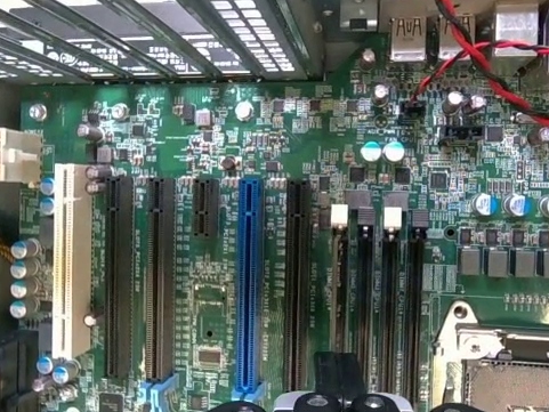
From the lens, the motherboard at (221, 159) is about 0.200 meters away.
Out of the point at (271, 273) and the point at (393, 229), the one further from the camera is the point at (271, 273).
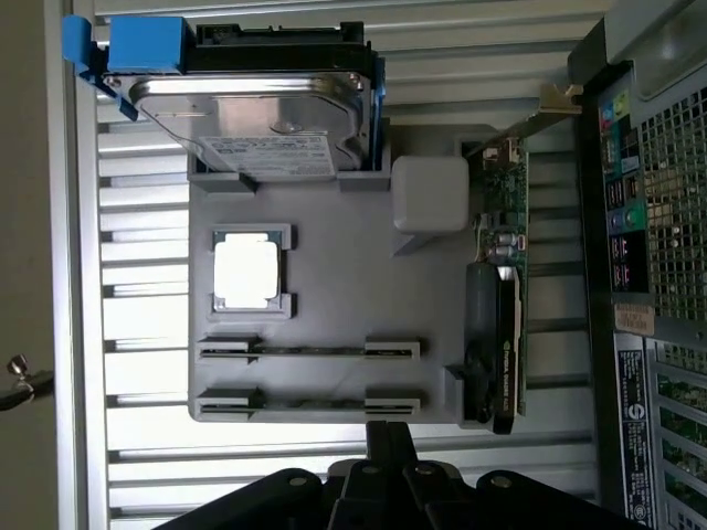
From the lens, the grey parts holder at (333, 277) is about 0.303 meters away.
Out of the point at (19, 265) and the point at (240, 352), the one further from the camera is the point at (19, 265).
